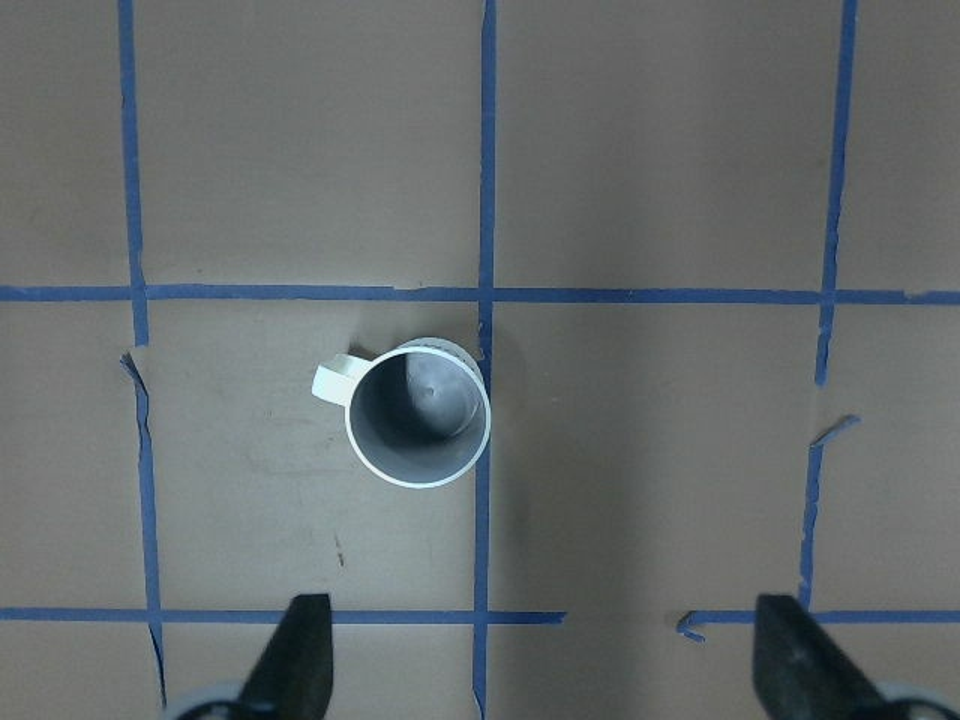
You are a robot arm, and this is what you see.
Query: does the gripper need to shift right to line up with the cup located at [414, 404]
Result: no
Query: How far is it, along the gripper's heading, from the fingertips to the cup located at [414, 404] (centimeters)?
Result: 32.9
